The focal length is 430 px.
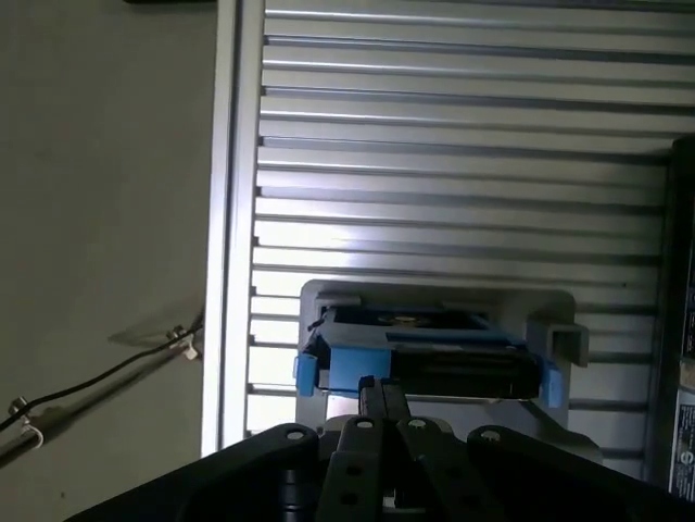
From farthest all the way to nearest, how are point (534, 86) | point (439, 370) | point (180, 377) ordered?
point (180, 377) > point (534, 86) > point (439, 370)

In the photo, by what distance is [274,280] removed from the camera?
1.161ft

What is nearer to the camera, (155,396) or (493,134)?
(493,134)

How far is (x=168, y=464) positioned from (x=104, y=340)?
38.5 cm

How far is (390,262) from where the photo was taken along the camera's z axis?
13.79 inches

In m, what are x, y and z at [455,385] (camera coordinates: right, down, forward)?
(0.048, 0.053, 0.192)

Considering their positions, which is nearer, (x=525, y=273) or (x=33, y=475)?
(x=525, y=273)

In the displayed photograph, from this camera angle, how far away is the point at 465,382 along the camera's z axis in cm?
19.2

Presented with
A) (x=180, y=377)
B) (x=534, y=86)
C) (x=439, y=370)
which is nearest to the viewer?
(x=439, y=370)

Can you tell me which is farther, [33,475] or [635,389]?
[33,475]

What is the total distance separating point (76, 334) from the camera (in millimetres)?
1171

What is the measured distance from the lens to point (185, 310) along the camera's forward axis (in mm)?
1159

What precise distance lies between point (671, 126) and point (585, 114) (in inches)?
2.85

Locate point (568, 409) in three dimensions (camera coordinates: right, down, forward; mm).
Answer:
(183, 118, 353)

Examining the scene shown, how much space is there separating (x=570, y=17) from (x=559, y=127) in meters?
0.090

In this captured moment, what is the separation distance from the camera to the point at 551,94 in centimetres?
34.8

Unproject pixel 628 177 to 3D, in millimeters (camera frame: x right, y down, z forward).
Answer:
(232, -73, 351)

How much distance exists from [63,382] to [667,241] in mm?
1374

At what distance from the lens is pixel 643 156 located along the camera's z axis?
0.351m

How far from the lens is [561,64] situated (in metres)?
0.347

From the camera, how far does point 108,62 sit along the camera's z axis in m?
1.169

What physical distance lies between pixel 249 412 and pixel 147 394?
97.3 cm

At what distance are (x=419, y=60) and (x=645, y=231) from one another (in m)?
0.233
